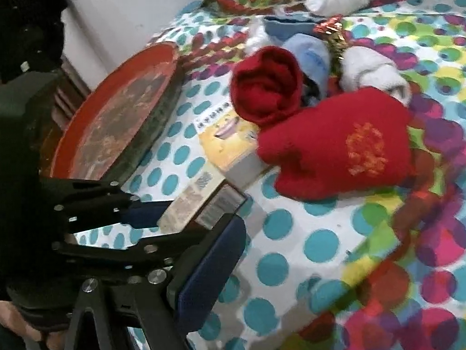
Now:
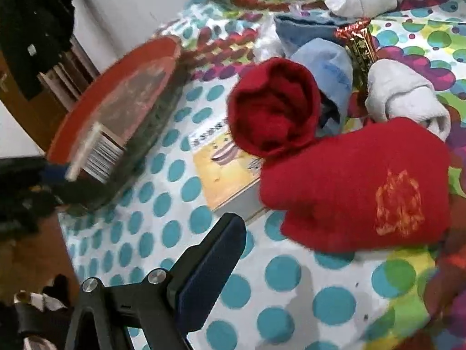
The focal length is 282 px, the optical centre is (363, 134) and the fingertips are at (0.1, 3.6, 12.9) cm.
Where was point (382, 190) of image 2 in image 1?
[351, 138]
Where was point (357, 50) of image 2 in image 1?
[333, 41]
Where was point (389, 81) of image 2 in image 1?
[358, 61]
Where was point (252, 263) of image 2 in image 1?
[252, 219]
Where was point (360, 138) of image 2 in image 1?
[334, 104]
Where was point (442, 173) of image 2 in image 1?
[403, 128]
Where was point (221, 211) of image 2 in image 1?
[225, 176]
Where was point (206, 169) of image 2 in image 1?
[211, 144]
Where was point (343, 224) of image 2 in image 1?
[324, 170]
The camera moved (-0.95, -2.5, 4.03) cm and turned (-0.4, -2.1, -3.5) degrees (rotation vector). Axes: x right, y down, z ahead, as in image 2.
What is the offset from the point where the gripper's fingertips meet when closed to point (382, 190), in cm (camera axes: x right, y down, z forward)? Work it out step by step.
In image 1: (351, 138)
Lens distortion: small
Corrected for the turn = (351, 138) rotated by (0.4, 2.1, 3.5) degrees = (361, 136)
Parallax in y = 136 − 190 = -54 px
Pixels from centre = 136 − 134 = 2 px
Depth = (focal length × move down − pixels from centre × move ahead) / parallax = (282 × (-2.5) − 2 × 4.03) / (-54) = (-705 − 8.06) / (-54) = -713.06 / (-54) = 13.2 cm
Right of the camera = (x − centre x) × depth / focal length = (382 − 363) × 13.2 / 282 = 0.9 cm
Down from the camera = (y − centre y) × depth / focal length = (190 − 134) × 13.2 / 282 = 2.6 cm
Offset = (right, down, depth) − fingertips = (0.9, 2.6, 13.2) − (0.1, 3.6, 12.9) = (0.8, -1.0, 0.3) cm
Would the fingertips close on that exact spot? maybe
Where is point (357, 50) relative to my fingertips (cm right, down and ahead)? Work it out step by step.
In image 1: (333, 41)
Lens distortion: too large to triangulate
Estimated depth ≈ 21.9 cm
Right of the camera ≈ -0.5 cm
Down from the camera ≈ -6.7 cm
Offset = (right, down, depth) − fingertips = (-0.5, -6.7, 21.9) − (0.1, 3.6, 12.9) = (-0.6, -10.3, 9.0) cm
Would the fingertips close on that exact spot? no
